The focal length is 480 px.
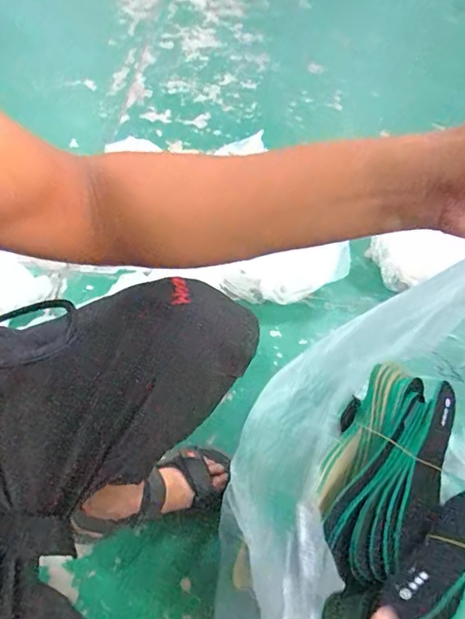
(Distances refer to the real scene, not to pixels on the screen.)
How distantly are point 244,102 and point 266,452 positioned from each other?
1.200 metres

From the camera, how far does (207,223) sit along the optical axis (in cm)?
30.5

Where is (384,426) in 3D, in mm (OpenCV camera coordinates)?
(198, 153, 620)

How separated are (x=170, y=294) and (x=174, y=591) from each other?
48.9cm

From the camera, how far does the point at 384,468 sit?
584mm

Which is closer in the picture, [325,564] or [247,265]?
[325,564]

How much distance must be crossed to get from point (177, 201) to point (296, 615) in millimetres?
309

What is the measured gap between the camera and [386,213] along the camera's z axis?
0.858 ft

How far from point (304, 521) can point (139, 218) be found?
254mm

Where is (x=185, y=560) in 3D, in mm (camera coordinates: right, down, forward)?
(-67, 361, 675)

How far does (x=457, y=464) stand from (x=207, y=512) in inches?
14.18

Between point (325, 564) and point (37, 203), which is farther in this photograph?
point (325, 564)

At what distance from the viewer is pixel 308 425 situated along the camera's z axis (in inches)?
16.26

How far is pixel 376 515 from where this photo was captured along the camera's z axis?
0.553 metres

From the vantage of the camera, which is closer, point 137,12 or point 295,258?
point 295,258

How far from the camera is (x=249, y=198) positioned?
0.932ft

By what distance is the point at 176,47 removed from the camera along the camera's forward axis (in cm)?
160.8

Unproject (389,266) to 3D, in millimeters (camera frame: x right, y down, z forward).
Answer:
(333, -91, 1021)

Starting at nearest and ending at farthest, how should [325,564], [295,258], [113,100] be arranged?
[325,564]
[295,258]
[113,100]

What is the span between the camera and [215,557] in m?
0.677

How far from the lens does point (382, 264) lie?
40.88 inches

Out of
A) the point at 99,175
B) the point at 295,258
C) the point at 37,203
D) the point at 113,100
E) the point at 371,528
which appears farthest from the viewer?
the point at 113,100

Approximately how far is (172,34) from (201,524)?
1536 millimetres
